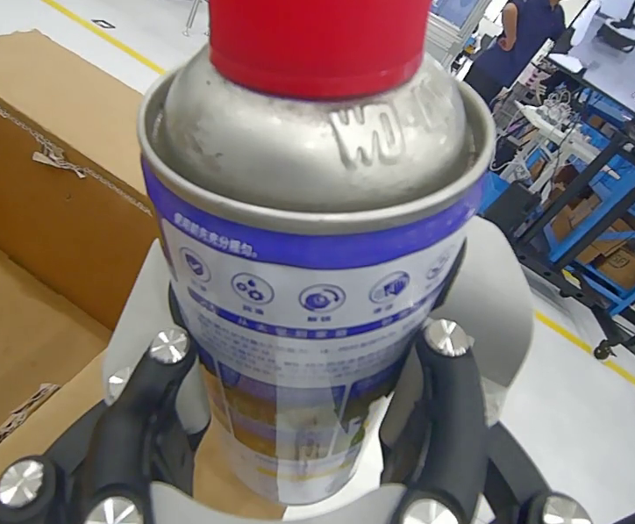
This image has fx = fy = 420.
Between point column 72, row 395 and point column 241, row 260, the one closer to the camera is point column 241, row 260.
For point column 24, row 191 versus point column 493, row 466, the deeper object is point column 24, row 191.
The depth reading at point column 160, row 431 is 7.9 cm.
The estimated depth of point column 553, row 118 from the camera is 259.9 cm.
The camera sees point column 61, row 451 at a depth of 7.7 cm.
